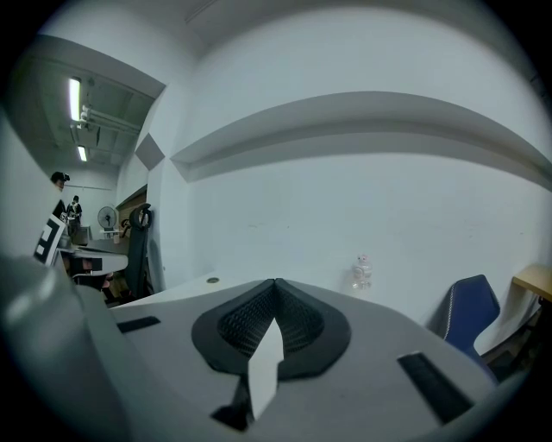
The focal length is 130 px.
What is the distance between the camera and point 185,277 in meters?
0.791

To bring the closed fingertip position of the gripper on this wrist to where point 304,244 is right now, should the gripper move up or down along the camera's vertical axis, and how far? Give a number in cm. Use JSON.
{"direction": "down", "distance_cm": 5.0}

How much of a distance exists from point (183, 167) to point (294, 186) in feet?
2.695

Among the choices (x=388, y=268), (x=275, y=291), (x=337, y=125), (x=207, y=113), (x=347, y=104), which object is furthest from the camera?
(x=207, y=113)

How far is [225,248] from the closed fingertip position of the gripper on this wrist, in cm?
63.2

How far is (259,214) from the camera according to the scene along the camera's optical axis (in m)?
0.576

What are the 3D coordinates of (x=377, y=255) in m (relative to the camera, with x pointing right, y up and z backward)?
(0.359, -0.135, -0.391)

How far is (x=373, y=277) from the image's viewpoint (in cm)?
39.6

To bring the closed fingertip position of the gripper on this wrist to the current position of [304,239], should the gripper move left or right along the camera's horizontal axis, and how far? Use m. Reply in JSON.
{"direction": "right", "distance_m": 0.112}

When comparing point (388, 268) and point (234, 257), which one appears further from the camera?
point (234, 257)

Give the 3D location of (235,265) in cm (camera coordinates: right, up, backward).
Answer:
(-21.5, -24.6, -64.1)

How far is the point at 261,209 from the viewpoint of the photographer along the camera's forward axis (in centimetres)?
57.1

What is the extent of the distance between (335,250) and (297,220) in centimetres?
18.4

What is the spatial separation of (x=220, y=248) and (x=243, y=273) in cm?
19.4

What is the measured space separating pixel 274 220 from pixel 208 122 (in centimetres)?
59.1

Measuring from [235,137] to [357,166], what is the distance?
1.822 ft

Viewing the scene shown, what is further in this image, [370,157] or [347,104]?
[370,157]

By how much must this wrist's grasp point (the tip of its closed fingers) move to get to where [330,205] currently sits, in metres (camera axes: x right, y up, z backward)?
(0.203, 0.102, -0.349)

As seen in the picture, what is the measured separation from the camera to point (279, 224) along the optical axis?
538mm

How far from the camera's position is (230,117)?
1.492 feet

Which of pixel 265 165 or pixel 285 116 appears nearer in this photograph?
pixel 285 116

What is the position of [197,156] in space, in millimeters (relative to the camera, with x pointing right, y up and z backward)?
(-507, 395, -715)

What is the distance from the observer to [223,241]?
0.670 meters

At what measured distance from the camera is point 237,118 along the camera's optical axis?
439 mm

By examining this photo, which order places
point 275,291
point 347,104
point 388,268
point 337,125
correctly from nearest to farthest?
point 275,291 < point 347,104 < point 388,268 < point 337,125

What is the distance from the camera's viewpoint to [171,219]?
0.726m

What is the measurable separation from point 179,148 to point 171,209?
0.396m
